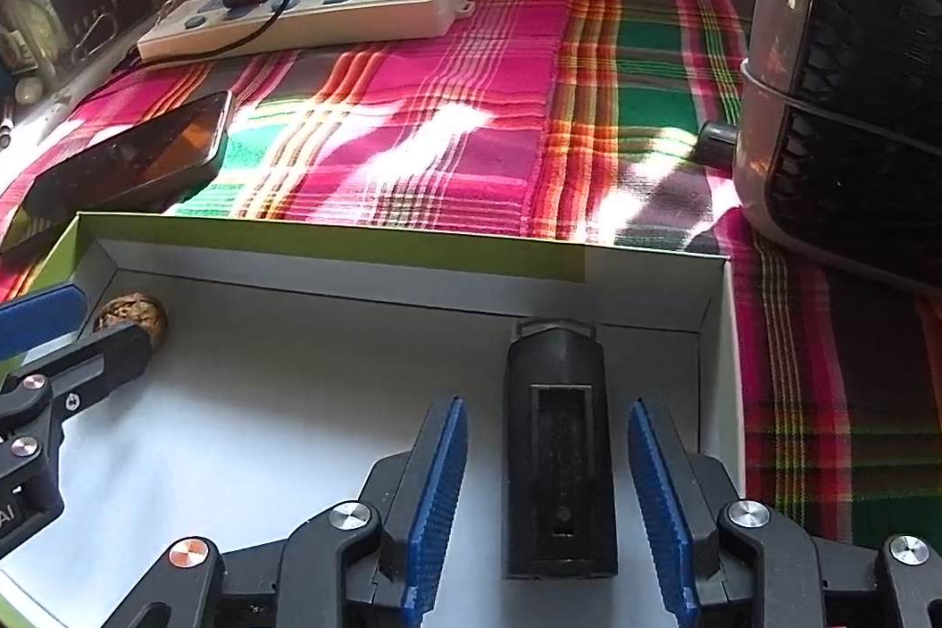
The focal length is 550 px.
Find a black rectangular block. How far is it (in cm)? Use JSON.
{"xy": [557, 468], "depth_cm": 11.7}
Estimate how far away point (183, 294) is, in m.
0.178
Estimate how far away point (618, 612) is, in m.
0.113
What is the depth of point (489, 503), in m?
0.132
